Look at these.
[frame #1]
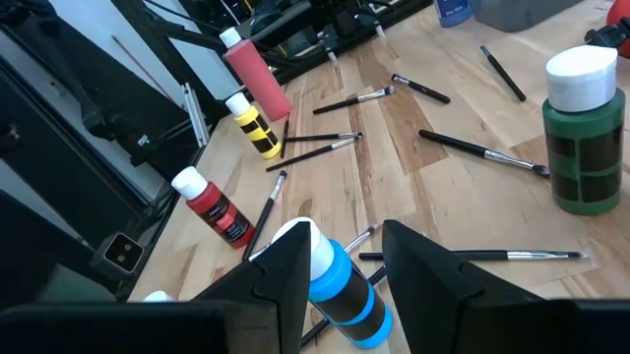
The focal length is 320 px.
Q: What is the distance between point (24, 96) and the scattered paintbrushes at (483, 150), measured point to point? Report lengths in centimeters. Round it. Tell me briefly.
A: 262 centimeters or so.
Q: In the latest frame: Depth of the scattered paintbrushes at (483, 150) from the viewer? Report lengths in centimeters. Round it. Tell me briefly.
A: 27 centimeters.
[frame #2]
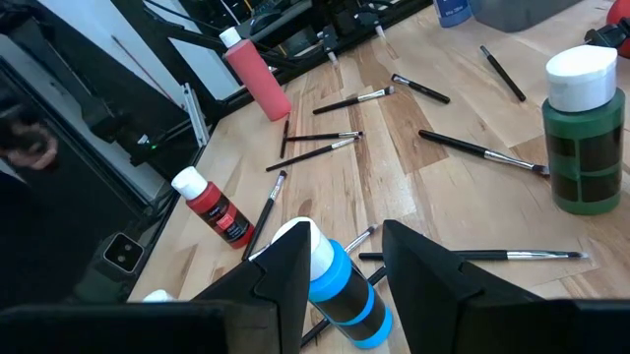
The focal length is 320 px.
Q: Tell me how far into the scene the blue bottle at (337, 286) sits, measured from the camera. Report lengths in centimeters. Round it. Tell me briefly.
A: About 17 centimeters.
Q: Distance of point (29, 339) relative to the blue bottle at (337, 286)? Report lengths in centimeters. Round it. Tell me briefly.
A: Just about 15 centimeters.
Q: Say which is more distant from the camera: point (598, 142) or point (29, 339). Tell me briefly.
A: My answer is point (598, 142).
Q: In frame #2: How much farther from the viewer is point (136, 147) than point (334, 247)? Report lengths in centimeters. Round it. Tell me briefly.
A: The gap is 64 centimeters.
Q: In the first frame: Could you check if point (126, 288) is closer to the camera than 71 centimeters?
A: yes
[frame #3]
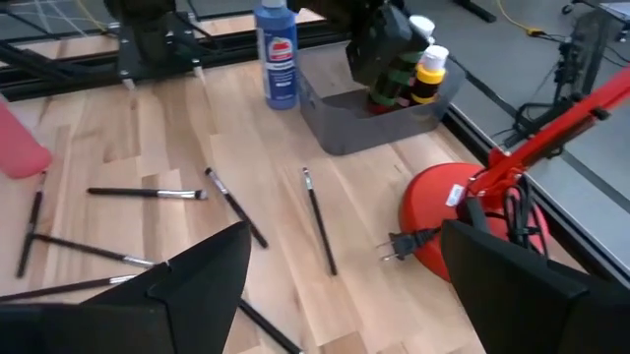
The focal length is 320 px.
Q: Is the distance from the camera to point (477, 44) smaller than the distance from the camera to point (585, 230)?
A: no
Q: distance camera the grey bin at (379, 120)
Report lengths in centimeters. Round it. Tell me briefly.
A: Estimated at 39 centimeters.
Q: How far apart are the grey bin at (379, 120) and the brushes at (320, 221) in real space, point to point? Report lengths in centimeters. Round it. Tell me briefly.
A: I get 15 centimeters.
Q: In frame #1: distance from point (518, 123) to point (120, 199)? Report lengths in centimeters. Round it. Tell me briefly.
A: Roughly 271 centimeters.
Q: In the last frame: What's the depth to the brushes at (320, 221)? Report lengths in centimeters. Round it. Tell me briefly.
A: Estimated at 34 centimeters.
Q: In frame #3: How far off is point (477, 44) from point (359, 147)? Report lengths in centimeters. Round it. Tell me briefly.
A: My estimate is 248 centimeters.
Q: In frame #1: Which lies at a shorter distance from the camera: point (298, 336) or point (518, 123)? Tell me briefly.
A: Point (298, 336) is nearer the lens.
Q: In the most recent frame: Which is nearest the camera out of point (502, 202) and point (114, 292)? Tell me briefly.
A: I'd say point (114, 292).
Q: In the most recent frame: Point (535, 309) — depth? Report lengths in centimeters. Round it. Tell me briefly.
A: It's 7 centimeters away.
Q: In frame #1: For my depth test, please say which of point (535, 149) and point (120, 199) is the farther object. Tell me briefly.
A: Point (120, 199) is the more distant one.
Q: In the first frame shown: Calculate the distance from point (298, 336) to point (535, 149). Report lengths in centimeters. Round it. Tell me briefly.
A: About 26 centimeters.
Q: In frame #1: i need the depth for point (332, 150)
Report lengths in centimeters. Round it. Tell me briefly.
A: Somewhere near 41 centimeters.
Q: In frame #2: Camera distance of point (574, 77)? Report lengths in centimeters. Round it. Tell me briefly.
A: The depth is 15 centimeters.
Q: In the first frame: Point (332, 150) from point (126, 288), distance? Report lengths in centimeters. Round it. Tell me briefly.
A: It comes to 32 centimeters.
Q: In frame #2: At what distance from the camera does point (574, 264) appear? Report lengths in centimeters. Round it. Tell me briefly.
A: The camera is 18 centimeters from point (574, 264).
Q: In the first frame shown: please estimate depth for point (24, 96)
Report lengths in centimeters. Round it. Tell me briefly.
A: About 194 centimeters from the camera.
